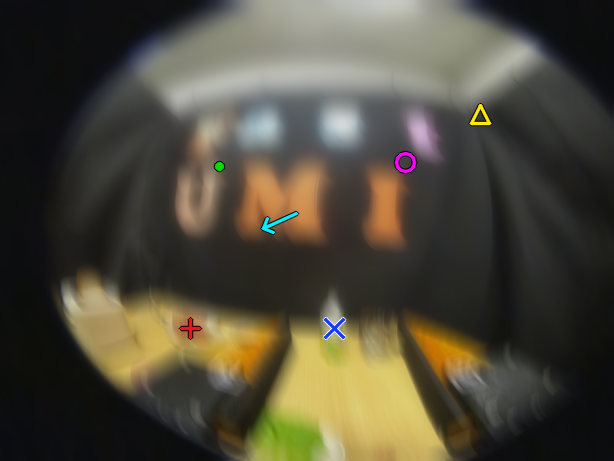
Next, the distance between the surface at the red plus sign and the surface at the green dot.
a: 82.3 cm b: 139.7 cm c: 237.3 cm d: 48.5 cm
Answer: a
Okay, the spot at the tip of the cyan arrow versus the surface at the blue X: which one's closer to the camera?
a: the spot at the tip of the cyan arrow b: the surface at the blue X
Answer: b
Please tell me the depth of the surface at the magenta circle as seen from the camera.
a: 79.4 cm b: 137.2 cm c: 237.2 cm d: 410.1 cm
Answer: a
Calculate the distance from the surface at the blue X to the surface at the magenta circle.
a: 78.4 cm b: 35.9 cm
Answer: a
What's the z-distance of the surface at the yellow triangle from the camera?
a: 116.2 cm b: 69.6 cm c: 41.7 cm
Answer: b
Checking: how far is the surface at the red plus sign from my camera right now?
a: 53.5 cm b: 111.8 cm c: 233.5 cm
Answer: a
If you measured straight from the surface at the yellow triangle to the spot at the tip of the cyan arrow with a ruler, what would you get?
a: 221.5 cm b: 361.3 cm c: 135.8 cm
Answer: c
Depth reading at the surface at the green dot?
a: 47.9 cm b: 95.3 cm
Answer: b
